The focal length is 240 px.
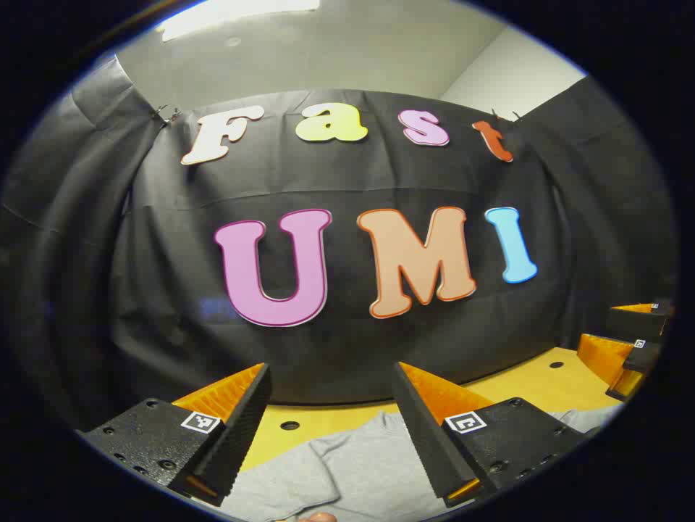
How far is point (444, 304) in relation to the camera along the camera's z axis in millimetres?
592

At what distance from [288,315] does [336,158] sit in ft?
1.755

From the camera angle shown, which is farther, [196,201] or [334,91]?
[334,91]

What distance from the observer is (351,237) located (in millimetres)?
589

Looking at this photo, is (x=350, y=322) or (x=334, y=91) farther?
(x=334, y=91)

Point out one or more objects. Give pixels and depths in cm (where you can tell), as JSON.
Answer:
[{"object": "gray garment", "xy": [349, 471]}, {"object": "black cloth wall", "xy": [341, 348], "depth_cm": 55.4}, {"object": "yellow tabletop", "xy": [536, 384]}]

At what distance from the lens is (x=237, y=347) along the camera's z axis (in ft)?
1.761

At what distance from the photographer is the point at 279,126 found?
26.81 inches

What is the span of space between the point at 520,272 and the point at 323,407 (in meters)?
0.778

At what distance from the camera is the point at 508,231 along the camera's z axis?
0.622 metres

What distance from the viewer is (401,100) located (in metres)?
0.738

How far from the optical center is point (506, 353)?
551 mm

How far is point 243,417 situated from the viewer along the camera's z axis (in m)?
0.074

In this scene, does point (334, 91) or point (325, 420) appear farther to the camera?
point (334, 91)

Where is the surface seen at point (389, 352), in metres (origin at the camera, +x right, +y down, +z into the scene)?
(0.113, 0.275, 0.564)

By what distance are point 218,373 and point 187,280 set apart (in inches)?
12.68

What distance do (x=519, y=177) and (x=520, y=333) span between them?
651 millimetres

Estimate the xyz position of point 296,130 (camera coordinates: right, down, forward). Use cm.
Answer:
(-17.1, -52.2, 67.9)
